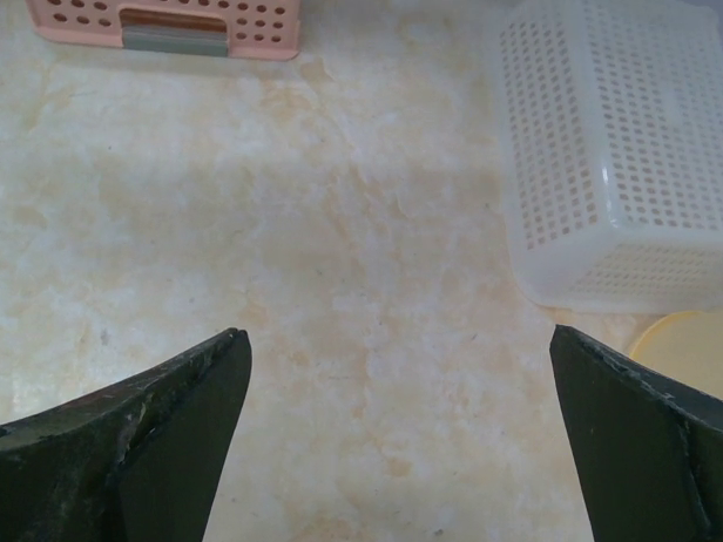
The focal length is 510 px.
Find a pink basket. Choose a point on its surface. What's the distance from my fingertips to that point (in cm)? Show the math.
Where the fingertips would meet: pixel (400, 341), depth ≈ 14.9 cm
Pink basket: pixel (79, 14), depth ≈ 38.1 cm
Forward = object depth - fingertip depth = 38.1 - 14.9 = 23.2 cm
Right of the fingertips ≈ -25.0 cm
Down from the fingertips ≈ -21.5 cm
Distance = sqrt(forward^2 + right^2 + down^2) = sqrt(23.2^2 + (-25.0)^2 + (-21.5)^2) = 40.3 cm
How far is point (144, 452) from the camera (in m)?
0.089
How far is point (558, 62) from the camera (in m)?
0.468
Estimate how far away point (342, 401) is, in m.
0.388
